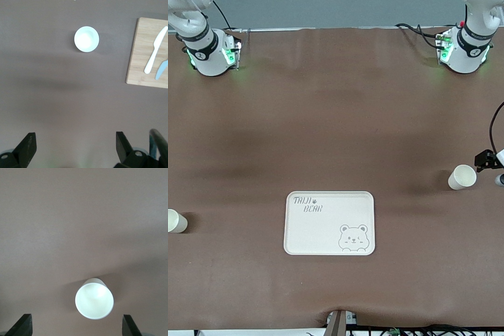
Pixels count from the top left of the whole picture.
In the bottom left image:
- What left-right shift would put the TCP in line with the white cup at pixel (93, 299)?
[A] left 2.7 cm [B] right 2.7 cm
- B
